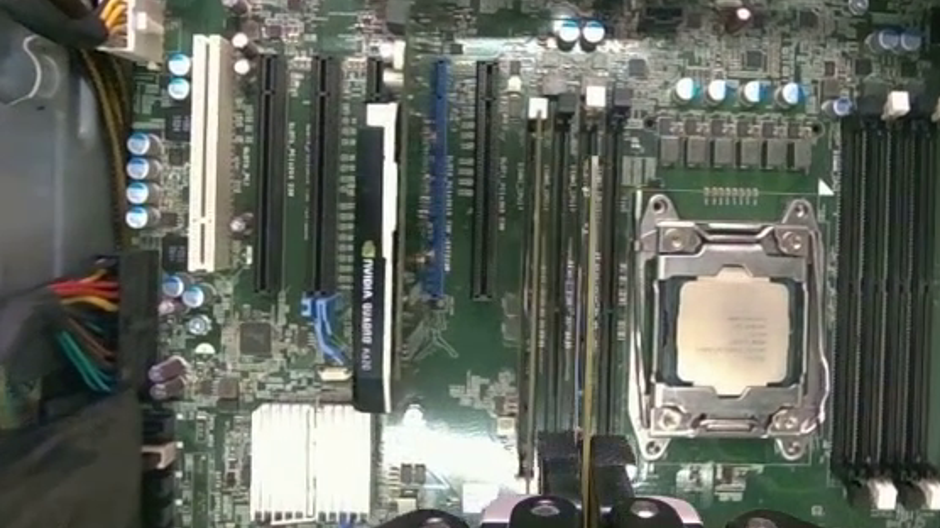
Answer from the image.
Could you tell me how far apart the socket seen at (731, 332) and the silver heatsink seen at (306, 459) really are? Give it in mm. Number only.
Answer: 166
Please identify which of the socket seen at (731, 332) and the black graphics card seen at (376, 249) is nearest the camera.
Answer: black graphics card
Measure the width of the silver heatsink seen at (306, 459) from the image. Give it in mm. Number only.
Answer: 44
distance camera the silver heatsink seen at (306, 459)
Give it in mm. Number only.
Answer: 247
